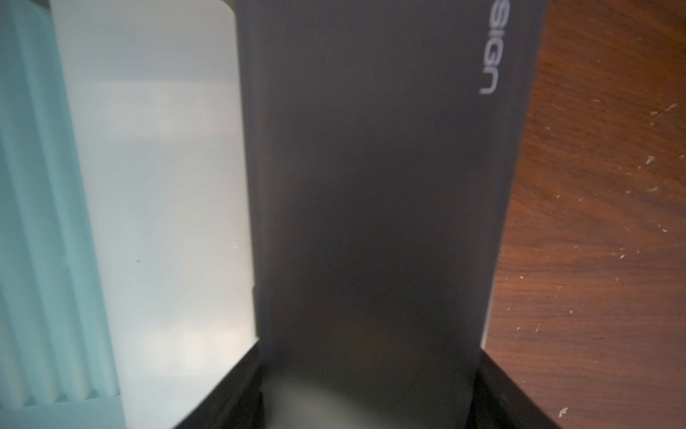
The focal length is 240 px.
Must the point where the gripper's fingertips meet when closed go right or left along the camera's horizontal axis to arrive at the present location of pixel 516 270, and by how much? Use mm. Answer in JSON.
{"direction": "right", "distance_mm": 124}

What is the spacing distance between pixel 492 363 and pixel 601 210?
0.636 ft

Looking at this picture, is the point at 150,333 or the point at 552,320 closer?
the point at 150,333

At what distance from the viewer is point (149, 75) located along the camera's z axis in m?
0.122

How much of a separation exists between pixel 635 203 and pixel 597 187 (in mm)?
41

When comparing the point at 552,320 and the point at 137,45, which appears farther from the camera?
the point at 552,320

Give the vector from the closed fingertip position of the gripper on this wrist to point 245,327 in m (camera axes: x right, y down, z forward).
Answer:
(-0.066, 0.015, 0.055)

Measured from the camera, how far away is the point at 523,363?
19.8 cm

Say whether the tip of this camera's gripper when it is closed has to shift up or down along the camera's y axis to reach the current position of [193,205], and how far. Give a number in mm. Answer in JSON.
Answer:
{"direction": "up", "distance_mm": 56}

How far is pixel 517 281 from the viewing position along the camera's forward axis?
0.601 ft

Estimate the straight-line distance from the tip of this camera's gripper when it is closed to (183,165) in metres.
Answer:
0.126

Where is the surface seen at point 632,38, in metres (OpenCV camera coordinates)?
(0.198, -0.117, 0.169)

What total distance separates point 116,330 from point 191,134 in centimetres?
11.5

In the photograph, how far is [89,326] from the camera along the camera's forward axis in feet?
0.448

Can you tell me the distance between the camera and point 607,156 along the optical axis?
0.589 ft

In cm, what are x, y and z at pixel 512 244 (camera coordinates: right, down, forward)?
(11.8, 2.0, 17.7)

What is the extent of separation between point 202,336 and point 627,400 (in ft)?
1.224

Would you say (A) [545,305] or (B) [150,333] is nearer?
(B) [150,333]

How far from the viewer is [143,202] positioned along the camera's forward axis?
5.18 inches

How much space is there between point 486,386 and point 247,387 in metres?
0.068

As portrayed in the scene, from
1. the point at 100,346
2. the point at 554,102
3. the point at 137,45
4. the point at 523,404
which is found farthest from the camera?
the point at 554,102

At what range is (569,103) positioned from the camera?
16.9cm

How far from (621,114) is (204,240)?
299mm

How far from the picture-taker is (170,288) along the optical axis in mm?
141

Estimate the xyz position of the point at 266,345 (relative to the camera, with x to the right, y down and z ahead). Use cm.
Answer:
(-2.4, 3.4, 6.8)

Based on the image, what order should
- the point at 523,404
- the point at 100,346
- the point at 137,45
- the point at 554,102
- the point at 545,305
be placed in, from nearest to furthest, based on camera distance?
the point at 523,404
the point at 137,45
the point at 100,346
the point at 554,102
the point at 545,305

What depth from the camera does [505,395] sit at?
0.210 ft
